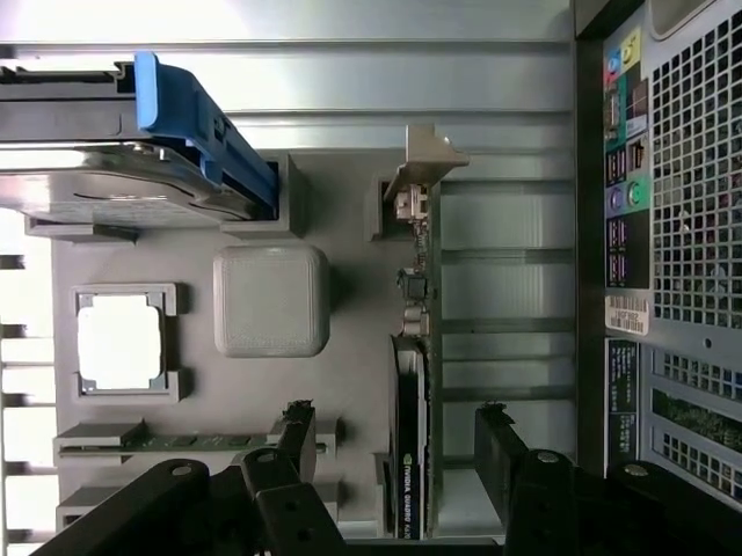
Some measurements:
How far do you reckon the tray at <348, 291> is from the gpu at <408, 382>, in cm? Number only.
8.8
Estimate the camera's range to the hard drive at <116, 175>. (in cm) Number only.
11.8
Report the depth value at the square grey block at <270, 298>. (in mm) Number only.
116
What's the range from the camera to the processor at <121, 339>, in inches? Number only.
9.5
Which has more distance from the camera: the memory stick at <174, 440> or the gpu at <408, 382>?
memory stick
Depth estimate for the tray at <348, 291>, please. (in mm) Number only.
258
